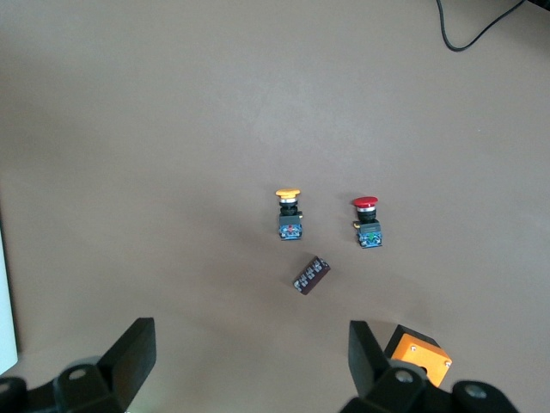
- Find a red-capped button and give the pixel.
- 367,215
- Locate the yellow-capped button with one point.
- 289,212
